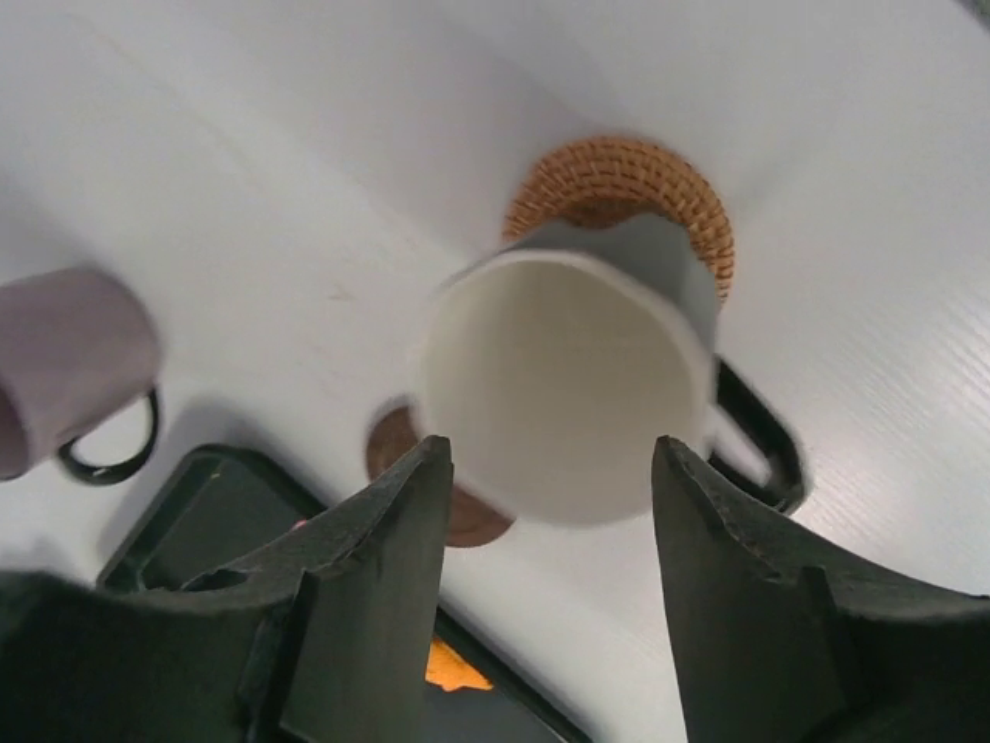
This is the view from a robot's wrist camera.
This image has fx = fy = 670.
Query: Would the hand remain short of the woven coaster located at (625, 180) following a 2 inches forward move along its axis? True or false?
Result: True.
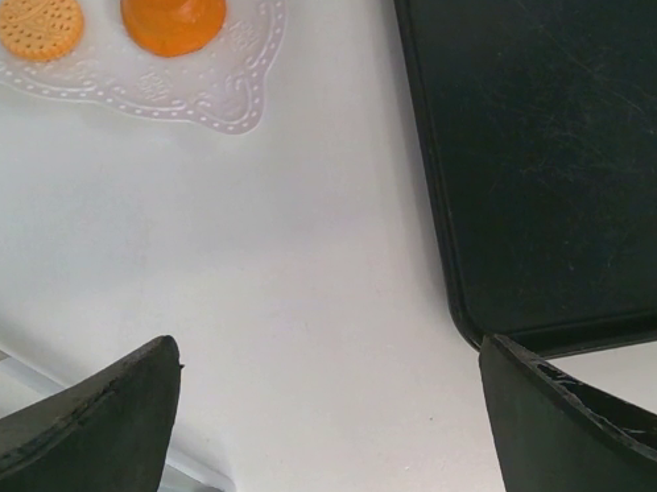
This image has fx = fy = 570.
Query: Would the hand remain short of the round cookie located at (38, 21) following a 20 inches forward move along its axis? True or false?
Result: False.
